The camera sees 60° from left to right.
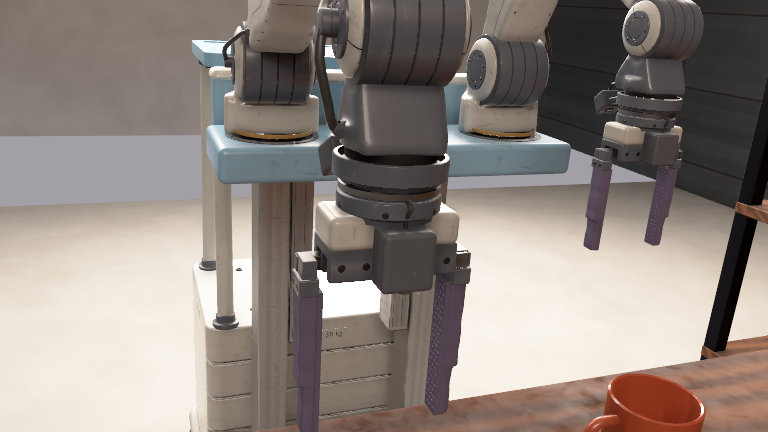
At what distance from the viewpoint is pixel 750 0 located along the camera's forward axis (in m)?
4.507

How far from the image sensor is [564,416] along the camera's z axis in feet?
2.536

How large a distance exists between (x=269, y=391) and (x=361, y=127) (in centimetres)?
98.9

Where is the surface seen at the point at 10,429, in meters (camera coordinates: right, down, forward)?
(-1.086, 0.621, 1.917)

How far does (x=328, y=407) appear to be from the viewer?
1.439 m

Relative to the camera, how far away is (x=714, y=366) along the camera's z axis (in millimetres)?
908

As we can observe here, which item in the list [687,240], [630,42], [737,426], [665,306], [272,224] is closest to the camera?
[630,42]

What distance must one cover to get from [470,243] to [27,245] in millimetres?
2278

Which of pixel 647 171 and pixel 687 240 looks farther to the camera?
pixel 647 171

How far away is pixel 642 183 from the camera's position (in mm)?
5276

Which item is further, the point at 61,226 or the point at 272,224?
the point at 61,226

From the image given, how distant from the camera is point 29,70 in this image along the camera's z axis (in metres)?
5.347

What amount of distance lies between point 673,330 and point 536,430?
7.640 feet

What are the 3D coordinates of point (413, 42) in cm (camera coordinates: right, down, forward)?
(1.5, -9.0, 34.1)

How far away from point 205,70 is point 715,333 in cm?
205.6

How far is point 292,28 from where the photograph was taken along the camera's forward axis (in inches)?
30.03

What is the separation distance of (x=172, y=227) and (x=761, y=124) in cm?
283.0

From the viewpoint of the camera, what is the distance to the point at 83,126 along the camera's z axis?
5.614 m

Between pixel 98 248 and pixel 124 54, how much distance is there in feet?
9.339

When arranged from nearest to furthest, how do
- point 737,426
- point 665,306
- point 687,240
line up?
1. point 737,426
2. point 665,306
3. point 687,240

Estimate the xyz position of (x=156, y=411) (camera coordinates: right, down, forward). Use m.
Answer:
(-0.704, 0.605, 2.042)

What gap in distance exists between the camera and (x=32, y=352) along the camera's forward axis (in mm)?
2320
